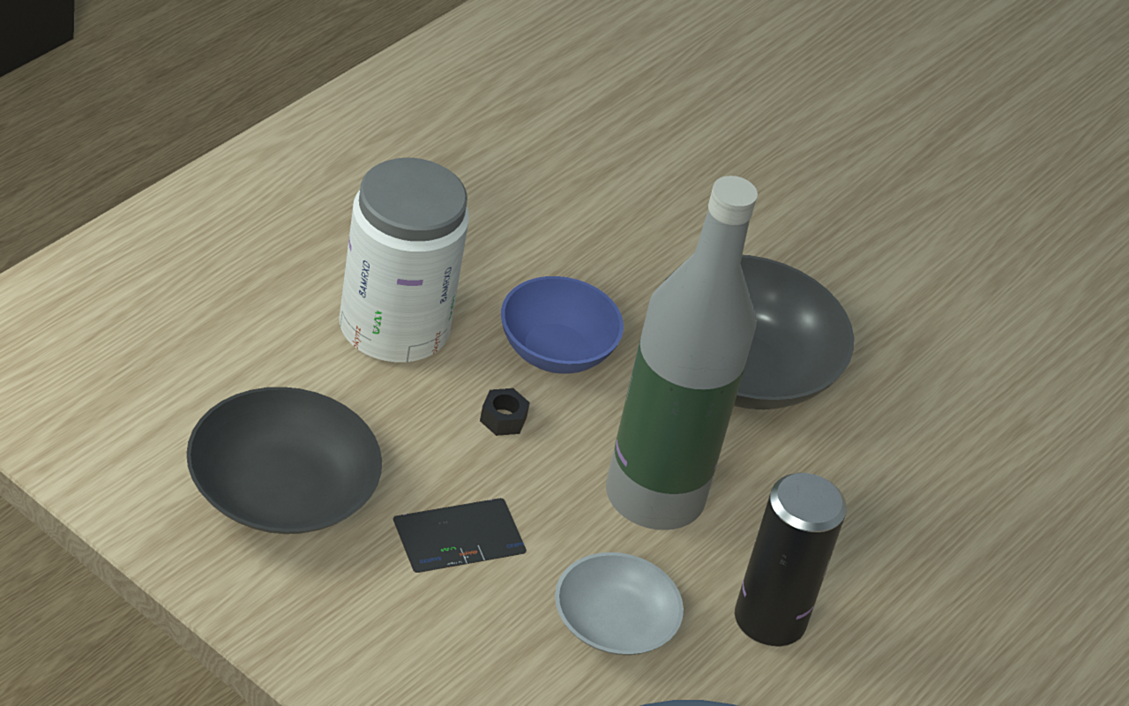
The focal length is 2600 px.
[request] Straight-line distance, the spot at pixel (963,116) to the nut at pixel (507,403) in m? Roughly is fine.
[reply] roughly 0.6 m
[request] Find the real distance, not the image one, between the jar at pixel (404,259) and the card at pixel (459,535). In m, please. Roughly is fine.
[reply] roughly 0.2 m
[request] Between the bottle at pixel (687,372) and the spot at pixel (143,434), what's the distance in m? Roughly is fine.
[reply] roughly 0.4 m
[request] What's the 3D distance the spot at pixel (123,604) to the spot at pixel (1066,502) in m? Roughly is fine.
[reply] roughly 1.3 m
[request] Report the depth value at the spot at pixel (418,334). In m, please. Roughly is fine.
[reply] roughly 2.0 m
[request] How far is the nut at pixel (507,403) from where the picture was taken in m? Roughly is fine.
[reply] roughly 2.0 m
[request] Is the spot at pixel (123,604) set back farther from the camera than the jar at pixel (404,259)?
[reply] yes
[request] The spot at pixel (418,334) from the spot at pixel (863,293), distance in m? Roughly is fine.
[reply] roughly 0.4 m
